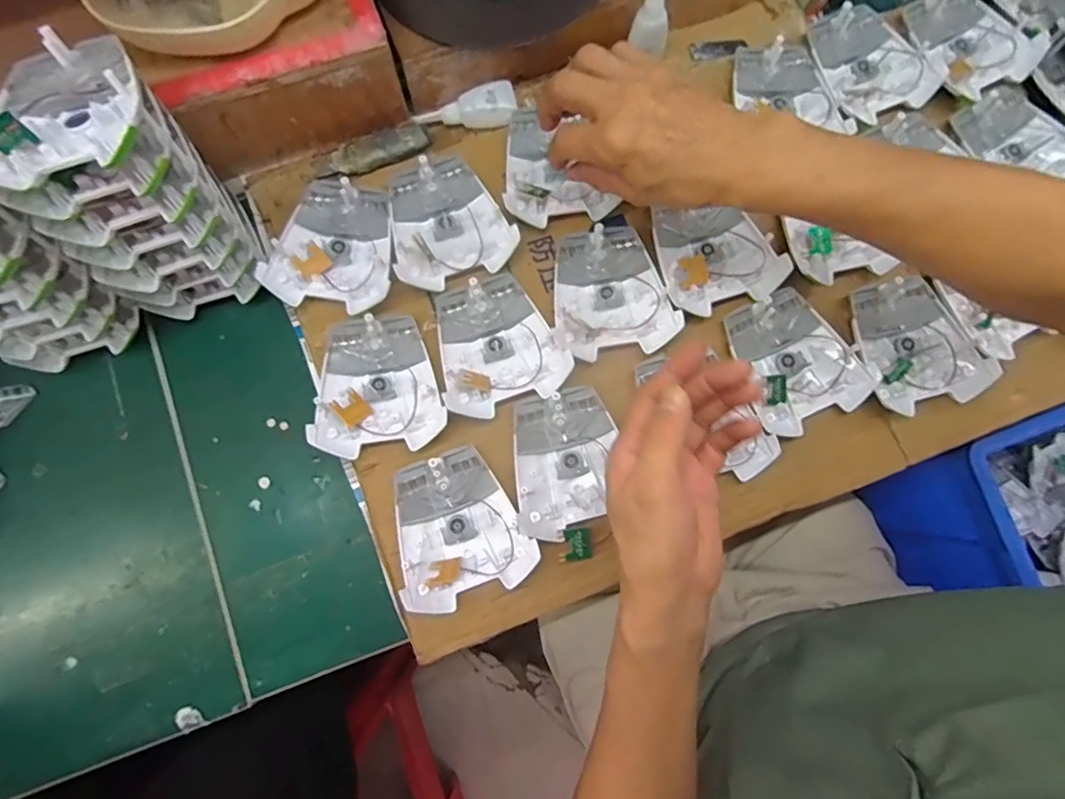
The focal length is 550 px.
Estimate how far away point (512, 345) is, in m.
0.438
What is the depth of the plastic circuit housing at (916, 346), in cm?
45.0
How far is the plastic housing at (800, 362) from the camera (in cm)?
45.1
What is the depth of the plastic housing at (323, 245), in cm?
45.7
